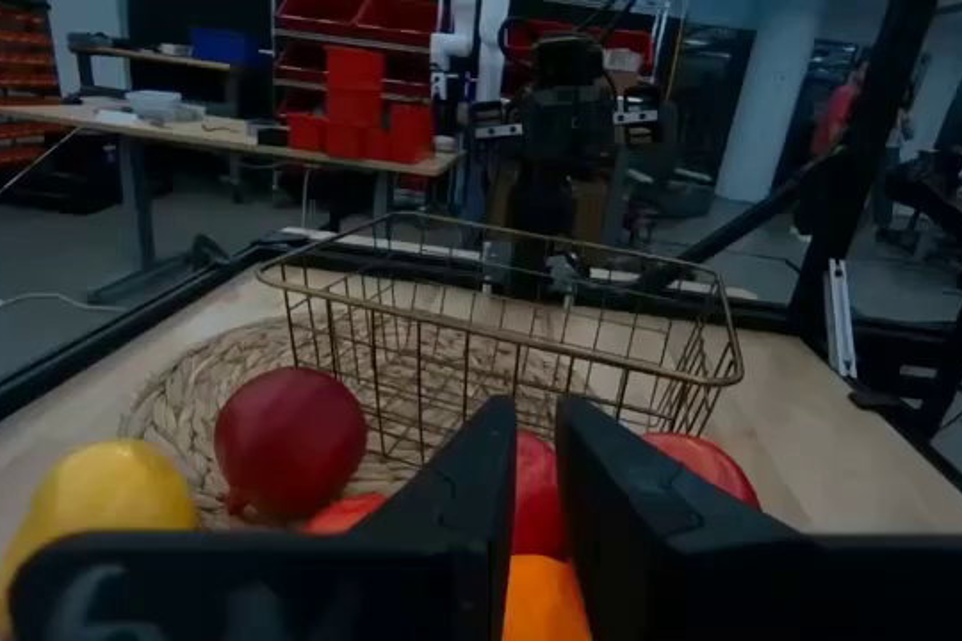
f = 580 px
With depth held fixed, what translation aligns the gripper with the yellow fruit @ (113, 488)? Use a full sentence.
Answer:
To aim the arm at the yellow fruit @ (113, 488), jog it 18.2 cm left and 10.3 cm down.
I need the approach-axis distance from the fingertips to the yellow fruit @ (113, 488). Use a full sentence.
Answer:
The forward offset of the yellow fruit @ (113, 488) from the gripper's fingertips along the gripper's pointing direction is 12.2 cm.
